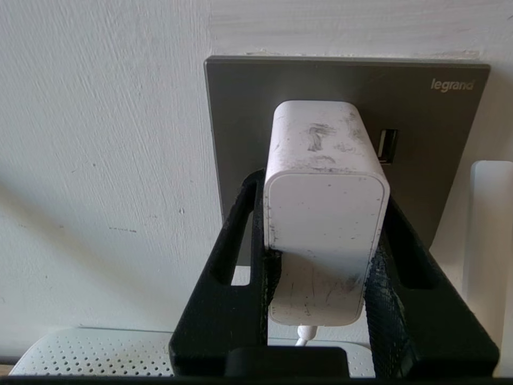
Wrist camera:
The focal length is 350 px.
Check whether the width of the white adapter at x=327, y=189 is under 3 inches. Write 1 for yes and 0 for no.
=> 1
How long do you think the white adapter at x=327, y=189 is?
=> 3 inches
Guess how far the dark grey wall socket at x=415, y=98 is from the lens.
=> 4 inches
